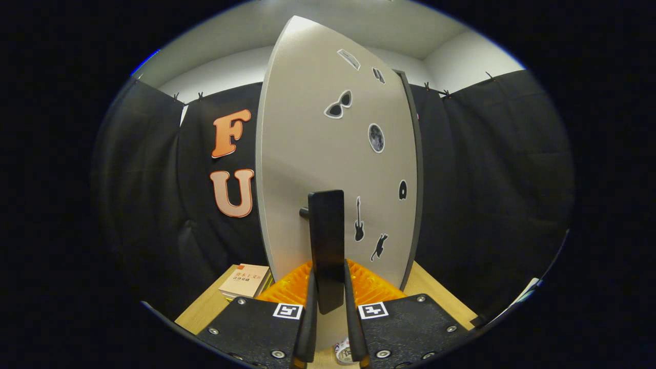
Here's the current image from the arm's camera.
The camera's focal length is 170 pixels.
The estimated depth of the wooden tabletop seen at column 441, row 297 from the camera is 41.3cm.
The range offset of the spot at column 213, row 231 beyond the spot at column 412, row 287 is 20.9cm.
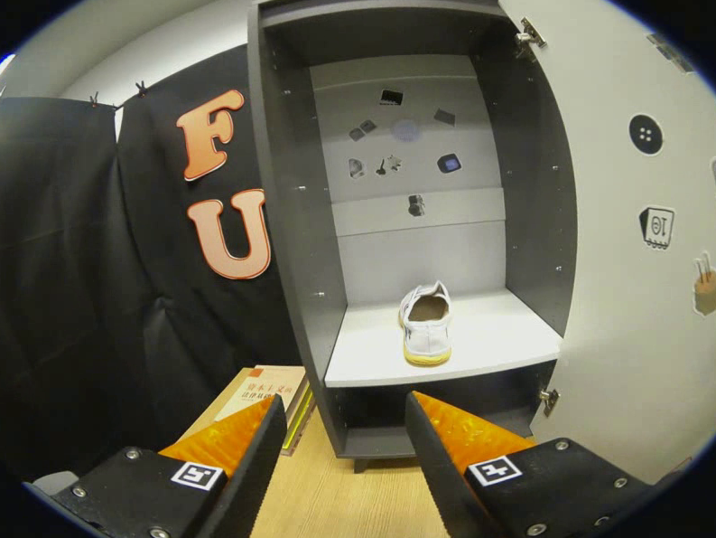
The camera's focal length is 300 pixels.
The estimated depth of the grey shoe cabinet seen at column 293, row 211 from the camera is 31.7cm.
